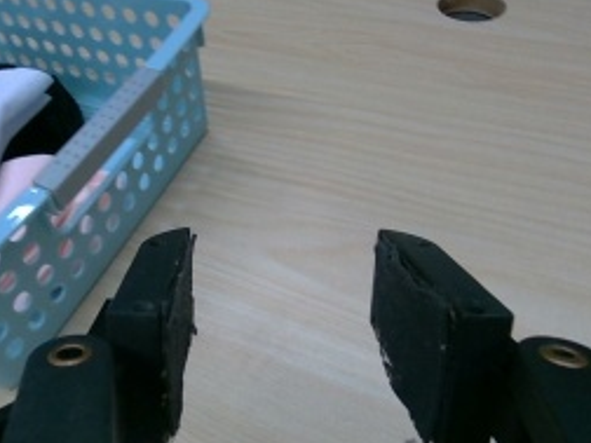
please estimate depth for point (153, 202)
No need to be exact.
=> About 28 centimetres
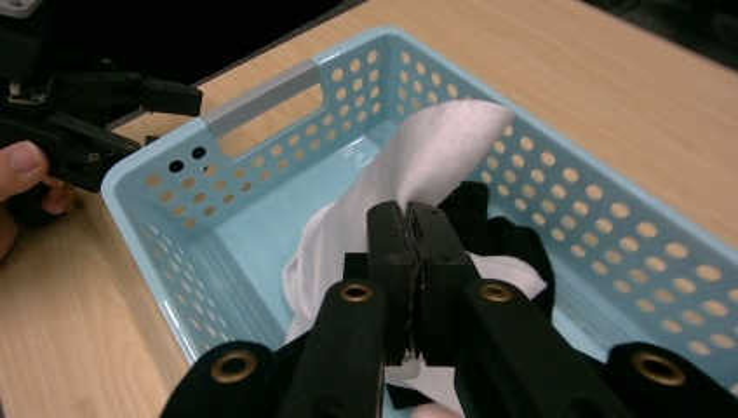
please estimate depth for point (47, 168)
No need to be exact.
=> About 21 centimetres
